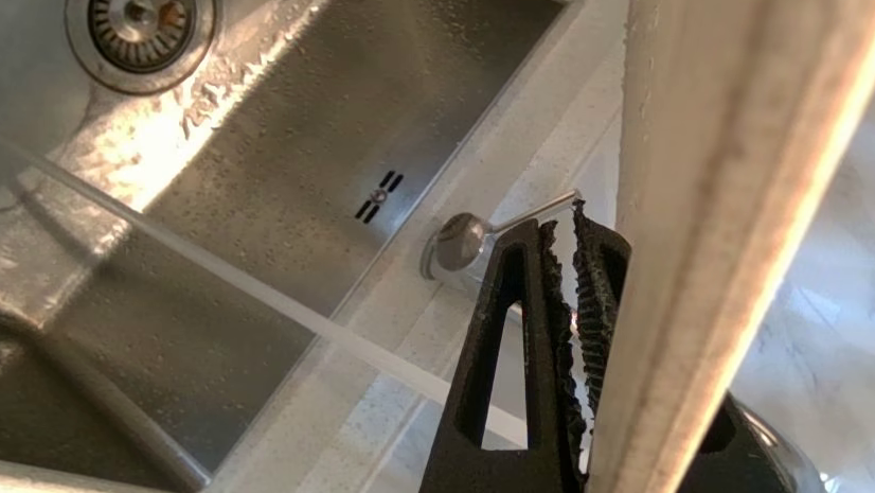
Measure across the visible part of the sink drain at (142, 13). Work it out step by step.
True span: about 11.0 cm
Opposite edges: (66, 13), (214, 13)
Span in pixels = 214 - 66 = 148 px
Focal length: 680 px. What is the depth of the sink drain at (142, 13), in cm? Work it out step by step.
Distance from the camera = focal length * true span / span in pixels = 680 * 11.0 / 148 = 50.5 cm
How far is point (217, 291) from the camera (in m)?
0.53
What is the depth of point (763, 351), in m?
0.55
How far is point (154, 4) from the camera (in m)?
0.50
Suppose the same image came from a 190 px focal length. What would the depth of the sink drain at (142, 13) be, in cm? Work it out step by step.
Distance from the camera = focal length * true span / span in pixels = 190 * 11.0 / 148 = 14.1 cm
